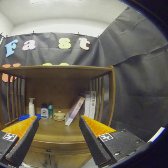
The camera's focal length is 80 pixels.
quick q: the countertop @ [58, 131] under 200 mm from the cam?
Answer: No
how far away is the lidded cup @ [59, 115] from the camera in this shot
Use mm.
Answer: 523
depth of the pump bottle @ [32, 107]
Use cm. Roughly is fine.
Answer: 48
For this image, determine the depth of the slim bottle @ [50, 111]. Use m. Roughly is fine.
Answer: 0.55
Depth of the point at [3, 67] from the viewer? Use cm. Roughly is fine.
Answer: 23
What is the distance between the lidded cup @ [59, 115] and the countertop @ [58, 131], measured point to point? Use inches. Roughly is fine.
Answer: 6
